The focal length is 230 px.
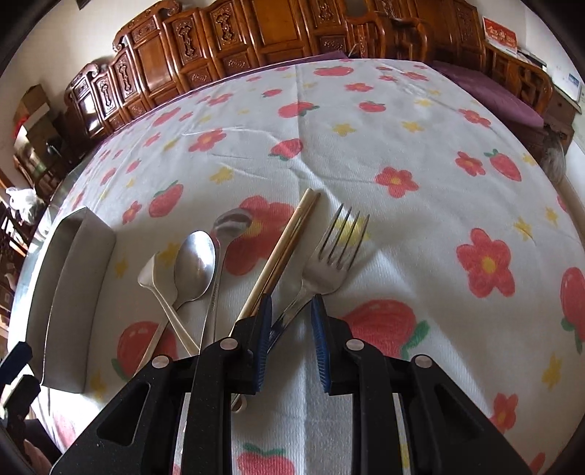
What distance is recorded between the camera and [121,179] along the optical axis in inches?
11.46

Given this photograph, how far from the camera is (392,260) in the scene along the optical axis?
13.3 cm

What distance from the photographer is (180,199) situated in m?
0.210

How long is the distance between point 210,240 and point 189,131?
0.262 m

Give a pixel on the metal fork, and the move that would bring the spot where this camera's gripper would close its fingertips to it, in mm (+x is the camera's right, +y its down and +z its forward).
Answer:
(329,261), offset (23, -27, 13)

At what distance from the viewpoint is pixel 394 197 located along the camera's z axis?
157 mm

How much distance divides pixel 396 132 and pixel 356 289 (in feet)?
0.588

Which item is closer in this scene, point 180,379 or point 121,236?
point 180,379

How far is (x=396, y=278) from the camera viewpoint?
12.7 cm

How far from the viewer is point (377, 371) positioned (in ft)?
0.209

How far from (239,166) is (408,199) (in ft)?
0.529

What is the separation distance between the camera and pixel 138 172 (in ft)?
0.924

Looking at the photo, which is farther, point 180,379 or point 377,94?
point 377,94

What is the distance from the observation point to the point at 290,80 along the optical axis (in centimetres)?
33.6

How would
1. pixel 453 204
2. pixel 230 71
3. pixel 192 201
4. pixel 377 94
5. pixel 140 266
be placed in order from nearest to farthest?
pixel 453 204
pixel 140 266
pixel 192 201
pixel 377 94
pixel 230 71

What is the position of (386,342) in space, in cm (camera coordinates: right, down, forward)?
(5.3, 5.3, 11.0)

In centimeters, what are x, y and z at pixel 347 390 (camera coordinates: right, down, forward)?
(2.0, 5.1, 6.6)

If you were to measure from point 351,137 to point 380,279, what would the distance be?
0.500ft
